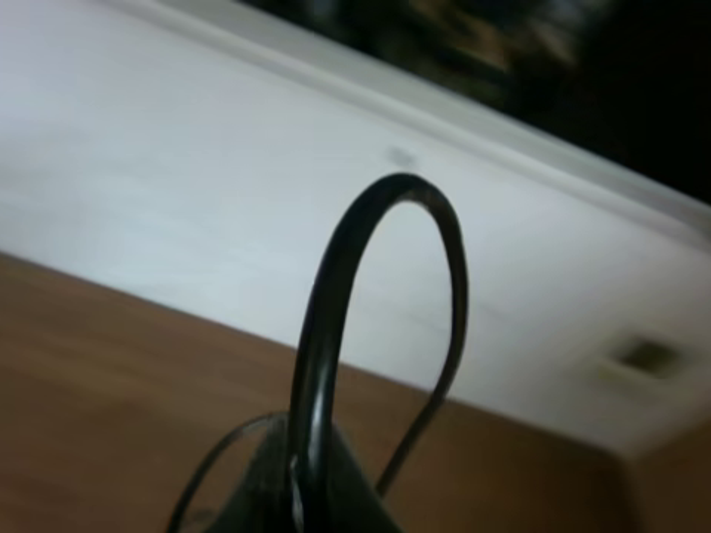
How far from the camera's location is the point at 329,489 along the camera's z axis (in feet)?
0.213

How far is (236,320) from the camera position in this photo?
656 mm

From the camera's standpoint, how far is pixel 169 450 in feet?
1.704

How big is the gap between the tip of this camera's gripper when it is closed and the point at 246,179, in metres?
0.447

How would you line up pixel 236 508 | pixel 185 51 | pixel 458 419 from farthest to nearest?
pixel 458 419 > pixel 185 51 > pixel 236 508

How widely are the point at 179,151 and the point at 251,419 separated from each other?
332 mm

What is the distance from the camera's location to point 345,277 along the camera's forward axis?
0.082m

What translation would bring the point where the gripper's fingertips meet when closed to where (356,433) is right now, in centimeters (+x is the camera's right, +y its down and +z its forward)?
(0.9, 18.7, 54.8)

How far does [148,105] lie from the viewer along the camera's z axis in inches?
17.84

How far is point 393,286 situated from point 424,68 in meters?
0.254

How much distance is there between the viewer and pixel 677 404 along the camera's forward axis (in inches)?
29.48

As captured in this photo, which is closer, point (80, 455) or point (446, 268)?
point (80, 455)

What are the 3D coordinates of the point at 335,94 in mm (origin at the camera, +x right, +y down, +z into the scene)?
(-20, -162, 451)

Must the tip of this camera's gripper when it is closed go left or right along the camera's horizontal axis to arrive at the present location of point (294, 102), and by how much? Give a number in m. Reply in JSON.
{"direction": "left", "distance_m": 0.050}

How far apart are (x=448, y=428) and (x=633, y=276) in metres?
0.319

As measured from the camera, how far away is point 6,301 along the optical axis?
1.802 feet

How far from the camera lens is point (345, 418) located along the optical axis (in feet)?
2.139

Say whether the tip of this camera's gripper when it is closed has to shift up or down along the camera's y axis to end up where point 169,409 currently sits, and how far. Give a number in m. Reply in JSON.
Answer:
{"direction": "down", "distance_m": 0.135}

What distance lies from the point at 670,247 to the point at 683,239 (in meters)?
0.016

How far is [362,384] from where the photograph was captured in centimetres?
70.1

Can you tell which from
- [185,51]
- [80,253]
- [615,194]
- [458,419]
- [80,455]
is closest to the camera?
[185,51]

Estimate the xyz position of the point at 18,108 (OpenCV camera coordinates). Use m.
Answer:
(-0.342, -0.161, 0.454)

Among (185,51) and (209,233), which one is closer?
(185,51)

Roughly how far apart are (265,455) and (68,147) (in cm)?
52.5

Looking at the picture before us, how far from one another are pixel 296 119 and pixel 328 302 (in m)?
0.416

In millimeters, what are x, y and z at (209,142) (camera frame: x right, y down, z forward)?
(-150, -127, 480)

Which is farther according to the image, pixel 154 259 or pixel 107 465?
pixel 154 259
